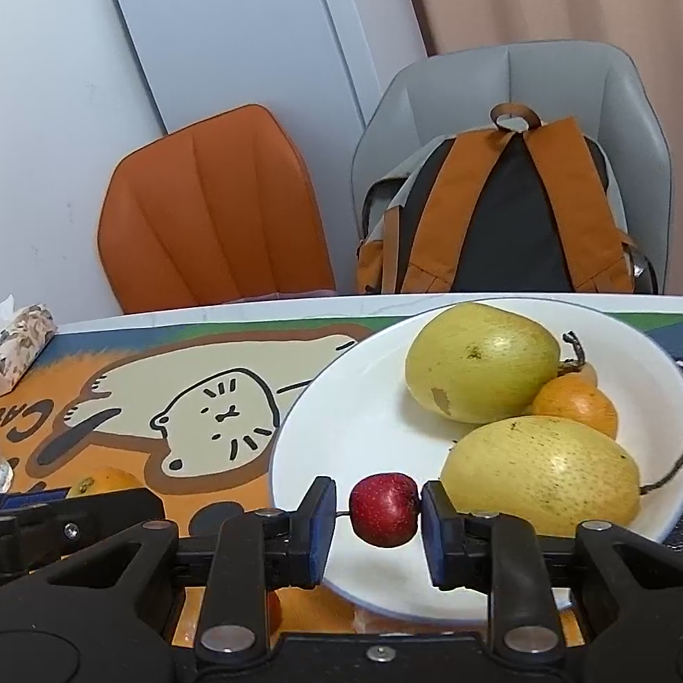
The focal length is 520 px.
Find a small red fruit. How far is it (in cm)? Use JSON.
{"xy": [385, 508], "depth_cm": 12.5}
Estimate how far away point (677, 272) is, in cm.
132.2
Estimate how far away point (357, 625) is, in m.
0.197
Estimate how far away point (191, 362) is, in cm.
44.3
